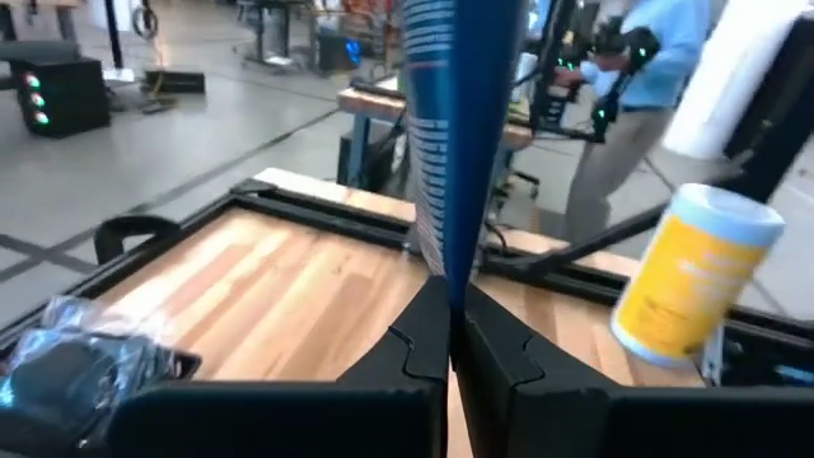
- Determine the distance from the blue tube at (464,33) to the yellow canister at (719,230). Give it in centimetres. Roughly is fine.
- It's about 50 centimetres.
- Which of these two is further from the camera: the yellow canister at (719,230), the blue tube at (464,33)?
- The yellow canister, I'd say.
